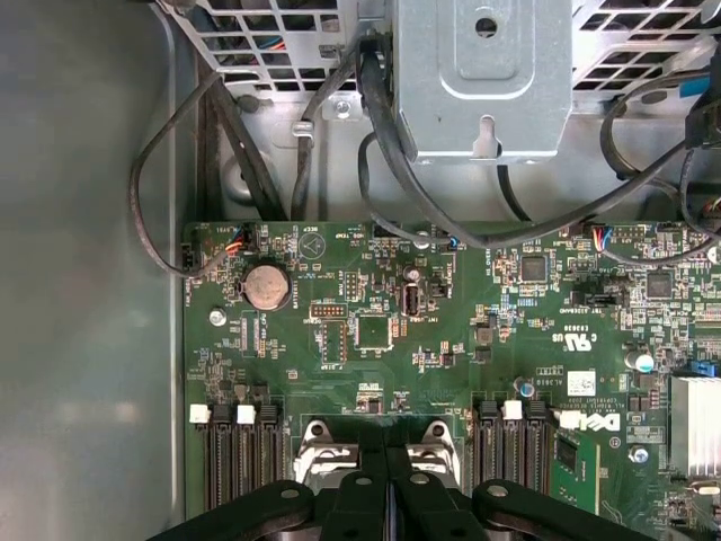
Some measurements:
1. Between the green board seen at (372,293) and point (225,165), how far is it?
[A] 154 mm [B] 38 mm [C] 97 mm [D] 60 mm
[C]
2. quick q: the green board seen at (372,293) under 360 mm from the cam?
[A] Yes [B] No
[A]
3. Could you estimate how far point (617,346) is from the camera?
[A] 306 mm [B] 92 mm [C] 137 mm [D] 205 mm
[D]
4. Say the depth of point (607,86).
[A] 289 mm [B] 204 mm
[B]
5. What's the depth to point (377,125)?
[A] 236 mm [B] 79 mm [C] 137 mm
[C]
6. Please verify whether the lens is less than 400 mm from point (219,416).
[A] No [B] Yes
[B]
7. Depth to point (287,293), please.
[A] 420 mm [B] 203 mm
[B]
8. Let me know the depth of point (225,165).
[A] 334 mm [B] 505 mm [C] 221 mm [D] 146 mm
[C]
